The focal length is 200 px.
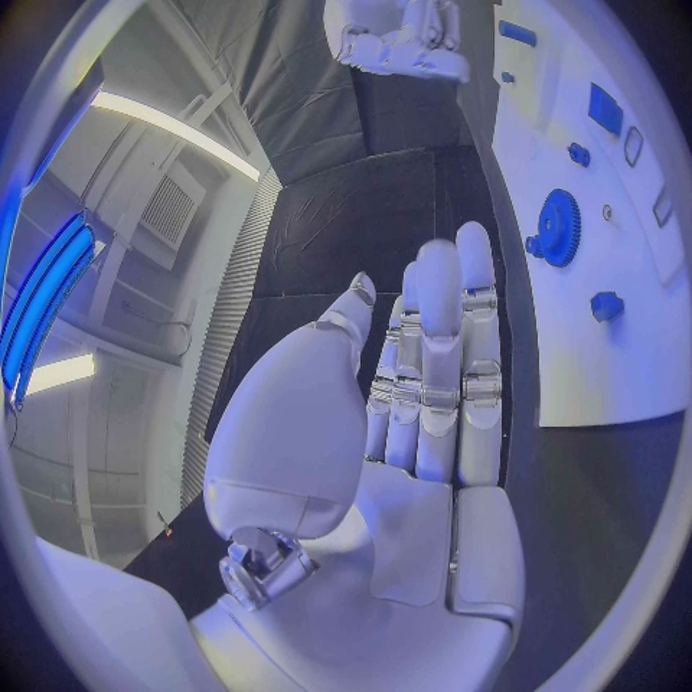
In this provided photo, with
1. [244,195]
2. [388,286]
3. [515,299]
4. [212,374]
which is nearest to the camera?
[515,299]

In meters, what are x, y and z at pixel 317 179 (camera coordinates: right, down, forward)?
(-0.218, -0.924, 1.142)

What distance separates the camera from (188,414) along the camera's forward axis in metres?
1.29

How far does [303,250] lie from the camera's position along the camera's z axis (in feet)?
3.41

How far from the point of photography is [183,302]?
1.50 meters

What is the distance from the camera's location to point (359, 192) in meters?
0.98

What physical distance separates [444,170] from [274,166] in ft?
3.84

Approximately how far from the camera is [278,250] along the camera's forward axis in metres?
1.13

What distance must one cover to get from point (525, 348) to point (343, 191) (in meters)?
1.14

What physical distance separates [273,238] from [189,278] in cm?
113.4

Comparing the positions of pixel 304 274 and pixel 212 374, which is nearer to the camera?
pixel 304 274

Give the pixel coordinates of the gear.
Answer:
[554, 225]

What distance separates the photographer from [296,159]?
1.11 m

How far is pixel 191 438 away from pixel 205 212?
180.0cm

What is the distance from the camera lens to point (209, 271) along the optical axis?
155.5 centimetres

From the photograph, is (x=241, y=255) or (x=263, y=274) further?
(x=241, y=255)

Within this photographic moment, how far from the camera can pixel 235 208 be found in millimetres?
1620

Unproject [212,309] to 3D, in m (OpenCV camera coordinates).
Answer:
(-1.203, -0.271, 1.455)
